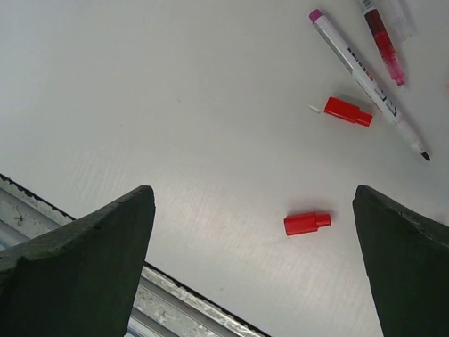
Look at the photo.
Q1. The magenta cap at pixel (x=317, y=13) won't move. To reach it, does the red pen cap at pixel (x=337, y=107) go up or down in the image?
A1. Up

Q2. Right or left — which way should the gripper go to line up with the red pen cap at pixel (x=337, y=107)?
A2. Right

Q3. Horizontally in the frame, is the hand to the right or left of the magenta cap at pixel (x=317, y=13)?
A3. Left

Q4. If the gripper moves 24 cm forward, will its fingertips overshoot the red pen cap at pixel (x=337, y=107)? Answer yes or no.
A4. Yes

Q5. would the gripper's fingertips end up beyond the magenta cap at pixel (x=317, y=13) after going 10 cm forward? Answer yes or no.
A5. No

